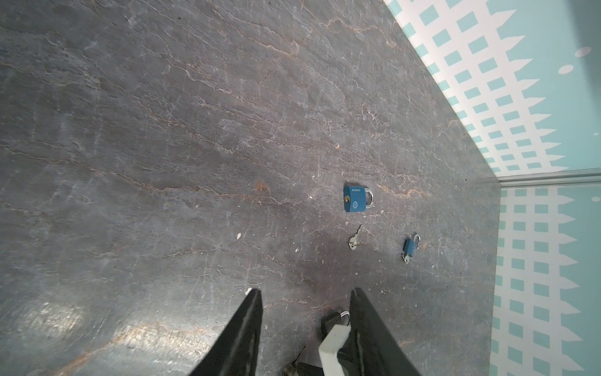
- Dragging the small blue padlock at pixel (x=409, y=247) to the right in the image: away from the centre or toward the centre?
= away from the centre
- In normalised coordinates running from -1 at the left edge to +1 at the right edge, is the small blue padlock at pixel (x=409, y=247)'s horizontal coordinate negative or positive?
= positive
